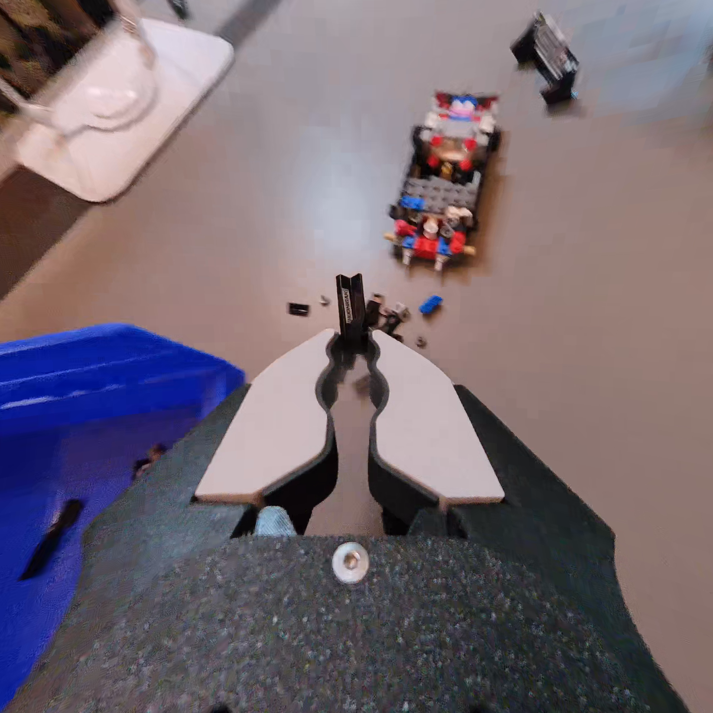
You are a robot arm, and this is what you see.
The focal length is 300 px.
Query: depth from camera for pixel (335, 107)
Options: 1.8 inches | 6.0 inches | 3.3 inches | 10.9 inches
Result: 10.9 inches
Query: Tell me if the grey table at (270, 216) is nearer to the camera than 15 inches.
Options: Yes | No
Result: Yes
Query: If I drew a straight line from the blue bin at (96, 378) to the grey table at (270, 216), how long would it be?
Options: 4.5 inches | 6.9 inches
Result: 6.9 inches
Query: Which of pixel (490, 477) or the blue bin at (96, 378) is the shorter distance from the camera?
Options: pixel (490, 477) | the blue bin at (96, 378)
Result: pixel (490, 477)
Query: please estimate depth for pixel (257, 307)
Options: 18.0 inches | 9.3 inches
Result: 9.3 inches
